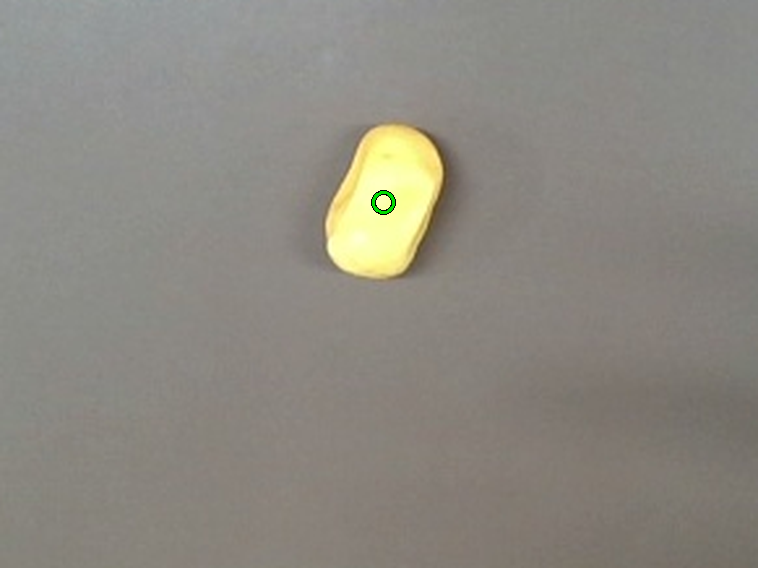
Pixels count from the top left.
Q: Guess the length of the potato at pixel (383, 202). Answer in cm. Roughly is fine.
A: 9 cm, roughly.
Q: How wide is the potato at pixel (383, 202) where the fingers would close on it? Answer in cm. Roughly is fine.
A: 6 cm wide.
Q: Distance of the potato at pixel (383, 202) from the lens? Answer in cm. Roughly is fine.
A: The depth is 59 cm.
